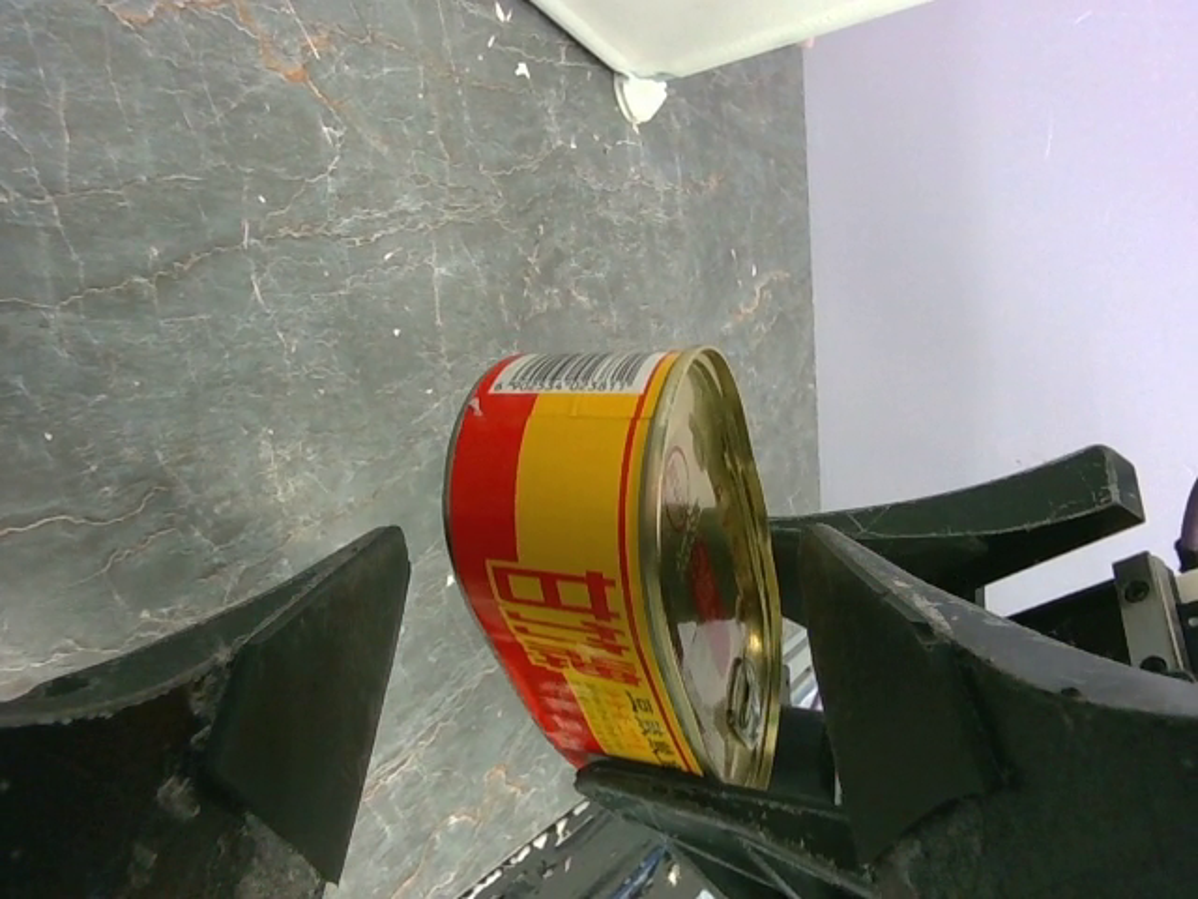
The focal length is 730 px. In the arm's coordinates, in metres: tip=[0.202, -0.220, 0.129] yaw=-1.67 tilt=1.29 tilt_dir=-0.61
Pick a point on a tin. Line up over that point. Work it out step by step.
Tin: at (609, 534)
Where the gripper would land: (598, 542)
Offset right in the picture ≈ -0.023 m
Offset up in the picture ≈ 0.002 m
Picture right, in the arm's axes = (cos(yaw), sin(yaw)) = (cos(-1.67), sin(-1.67)) = (-0.099, -0.995)
Picture up, in the arm's axes = (-sin(yaw), cos(yaw)) = (0.995, -0.099)
Move = offset right * picture right + offset up * picture up = -0.023 * (-0.099, -0.995) + 0.002 * (0.995, -0.099) = (0.004, 0.023) m
Target = tip + move = (0.202, -0.220) + (0.004, 0.023) = (0.206, -0.197) m
Distance to move = sqrt(0.004^2 + 0.023^2) = 0.023 m
Lined up before moving (within 0.02 m)? 0.023 >= 0.02, so no
